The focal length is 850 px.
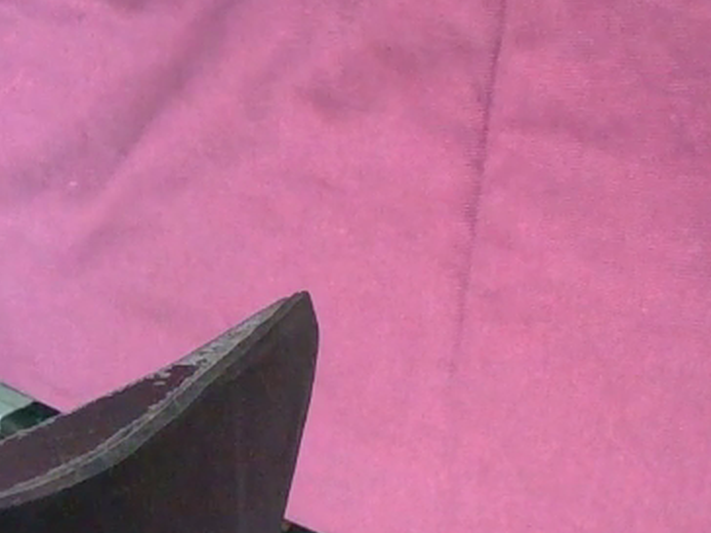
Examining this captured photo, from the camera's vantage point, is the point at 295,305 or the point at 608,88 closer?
the point at 295,305

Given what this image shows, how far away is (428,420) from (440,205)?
0.089 m

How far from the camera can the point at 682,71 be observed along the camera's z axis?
0.238 m

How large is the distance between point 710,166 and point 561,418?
110 mm

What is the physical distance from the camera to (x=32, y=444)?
0.094m

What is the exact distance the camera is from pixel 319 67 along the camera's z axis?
1.029 ft

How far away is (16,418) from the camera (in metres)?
0.498

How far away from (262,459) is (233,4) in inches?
9.39

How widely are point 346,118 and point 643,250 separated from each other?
0.391 feet

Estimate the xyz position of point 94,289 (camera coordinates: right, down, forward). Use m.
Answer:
(-0.117, 0.010, 0.427)

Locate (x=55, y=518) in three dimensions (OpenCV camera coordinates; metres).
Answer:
(-0.024, 0.020, 0.077)

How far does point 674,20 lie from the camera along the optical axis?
9.21 inches

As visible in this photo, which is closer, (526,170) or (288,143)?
(526,170)

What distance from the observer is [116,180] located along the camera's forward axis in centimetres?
39.4

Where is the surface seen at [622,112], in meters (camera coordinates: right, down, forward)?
(0.083, -0.049, 0.253)

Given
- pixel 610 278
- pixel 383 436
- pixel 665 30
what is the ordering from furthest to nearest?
pixel 383 436 > pixel 610 278 > pixel 665 30

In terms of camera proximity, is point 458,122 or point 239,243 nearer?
point 458,122

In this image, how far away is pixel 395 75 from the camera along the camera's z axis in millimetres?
296

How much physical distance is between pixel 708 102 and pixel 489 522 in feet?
0.617

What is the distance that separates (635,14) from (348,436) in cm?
21.0

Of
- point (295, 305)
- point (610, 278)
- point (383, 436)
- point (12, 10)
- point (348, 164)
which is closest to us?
point (295, 305)

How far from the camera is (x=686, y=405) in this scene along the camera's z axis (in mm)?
271

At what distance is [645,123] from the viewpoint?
0.249 metres
